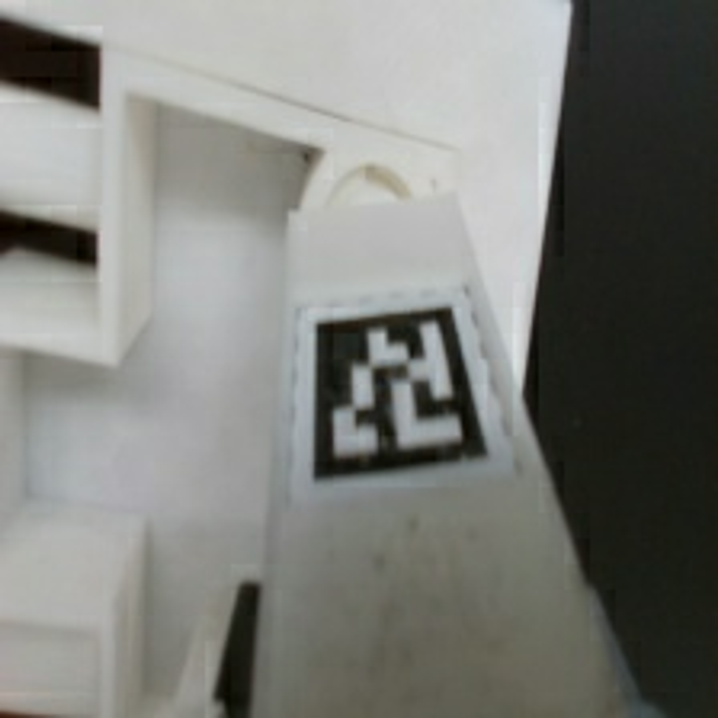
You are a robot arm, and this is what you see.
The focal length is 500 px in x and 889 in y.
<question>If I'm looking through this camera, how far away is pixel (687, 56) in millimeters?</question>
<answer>139</answer>
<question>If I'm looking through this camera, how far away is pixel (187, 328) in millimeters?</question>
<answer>133</answer>
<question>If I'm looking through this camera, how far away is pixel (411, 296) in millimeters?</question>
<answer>82</answer>
